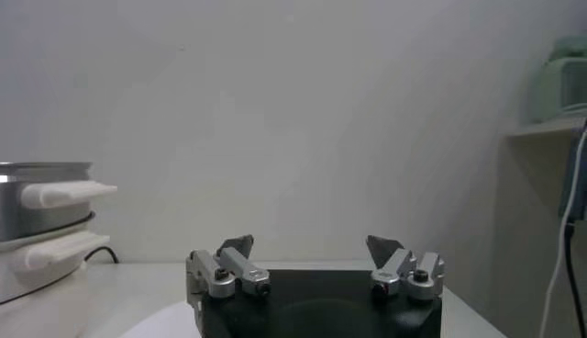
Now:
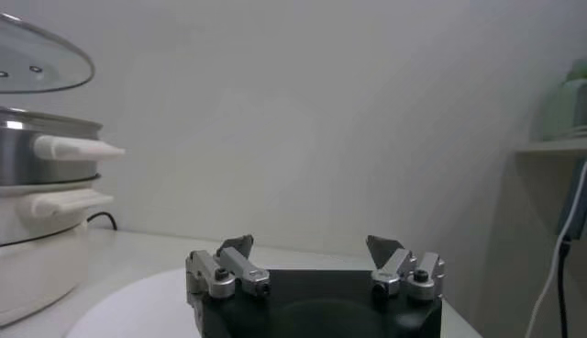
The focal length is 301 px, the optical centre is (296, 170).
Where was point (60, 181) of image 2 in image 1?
[53, 228]
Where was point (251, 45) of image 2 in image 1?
[233, 62]
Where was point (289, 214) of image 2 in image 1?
[291, 226]
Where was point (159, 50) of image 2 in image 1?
[141, 78]
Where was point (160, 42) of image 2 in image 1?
[142, 69]
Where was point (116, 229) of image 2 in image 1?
[116, 262]
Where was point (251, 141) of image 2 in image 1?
[244, 158]
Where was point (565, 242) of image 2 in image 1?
[569, 224]
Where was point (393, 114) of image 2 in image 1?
[382, 114]
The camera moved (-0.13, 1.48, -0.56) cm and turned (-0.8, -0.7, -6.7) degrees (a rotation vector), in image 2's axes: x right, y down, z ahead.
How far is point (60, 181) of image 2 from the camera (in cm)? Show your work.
Same point in image 1: (53, 228)
Lens distortion: small
With the camera's turn undone = (53, 228) rotated by (0.8, 0.7, 6.7) degrees = (55, 195)
Parallax in y = 195 - 181 = 14 px
Pixels from centre = 195 - 170 = 25 px
Depth = (focal length * move down - pixels from centre * move ahead) / parallax = (301 * 1.48 - 25 * (-0.56)) / 14 = (445.48 - (-14)) / 14 = 459.48 / 14 = 32.8 cm
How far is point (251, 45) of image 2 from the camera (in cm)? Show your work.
Same point in image 1: (233, 62)
Lens distortion: small
With the camera's turn undone = (233, 62) rotated by (0.8, 0.7, 6.7) degrees = (250, 51)
Parallax in y = 51 - 45 = 6 px, too small to triangulate
Depth by eye ≈ 64.8 cm
